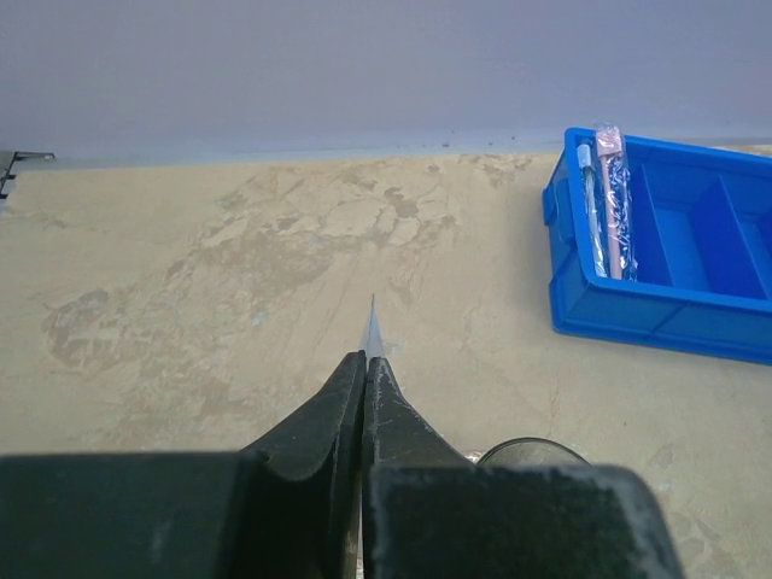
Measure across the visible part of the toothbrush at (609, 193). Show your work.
Real size ≈ 12.2 cm
Opposite edges: (609, 127), (609, 251)
Size in the image = 251 − 127 = 124 px
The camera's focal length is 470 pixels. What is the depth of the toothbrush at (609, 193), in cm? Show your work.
Distance = focal length × real size / size in the image = 470 × 12.2 / 124 = 46.2 cm
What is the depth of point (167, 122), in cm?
51.1
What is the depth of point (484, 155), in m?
0.57
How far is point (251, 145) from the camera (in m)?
0.54
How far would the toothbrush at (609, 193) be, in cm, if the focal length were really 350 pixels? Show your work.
Distance = focal length × real size / size in the image = 350 × 12.2 / 124 = 34.4 cm
